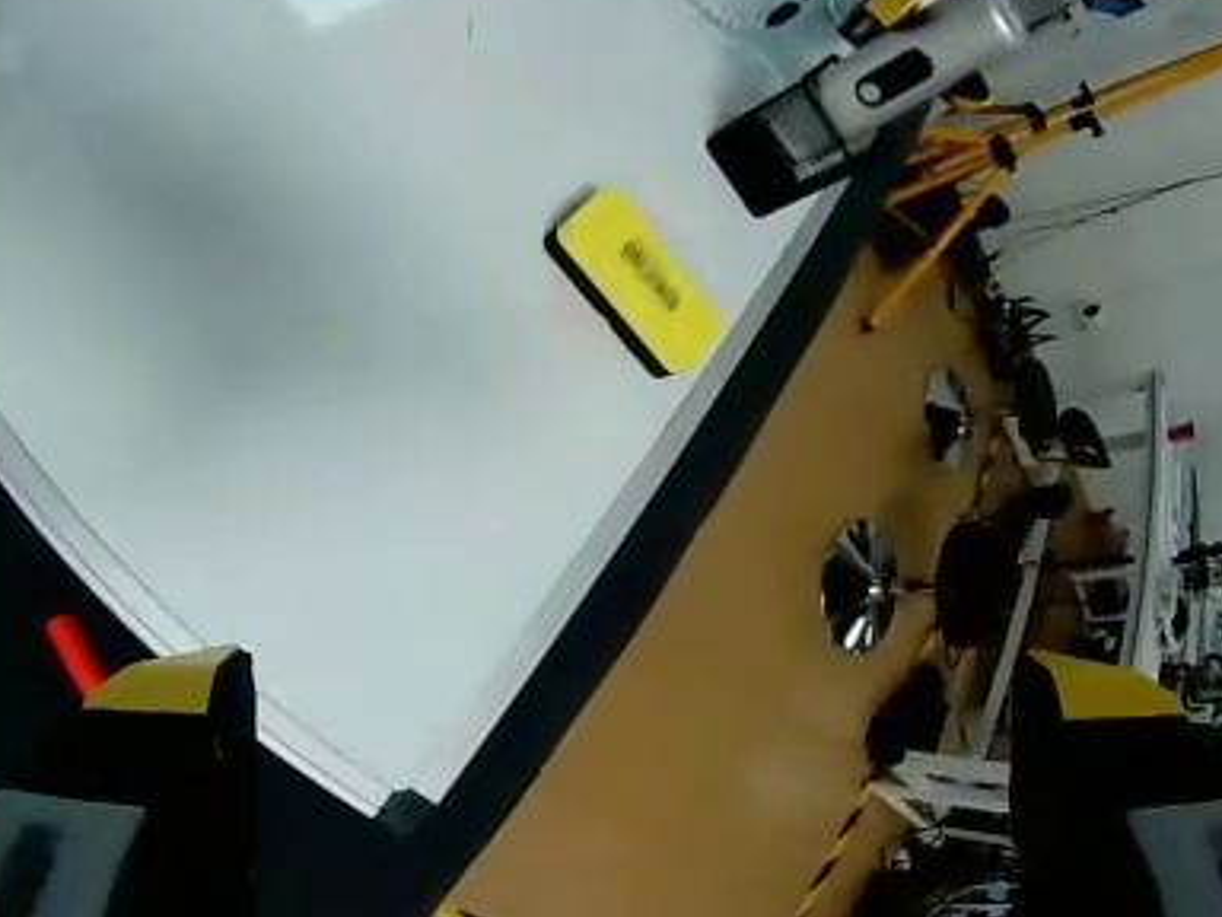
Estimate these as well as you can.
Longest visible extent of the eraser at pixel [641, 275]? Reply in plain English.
End to end, the eraser at pixel [641, 275] spans about 116 millimetres.
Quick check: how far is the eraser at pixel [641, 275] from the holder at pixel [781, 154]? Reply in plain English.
Measured in 3D, the distance from the eraser at pixel [641, 275] to the holder at pixel [781, 154] is 159 millimetres.
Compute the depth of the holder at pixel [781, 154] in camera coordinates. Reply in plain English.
The distance from the camera to the holder at pixel [781, 154] comes out to 446 millimetres.
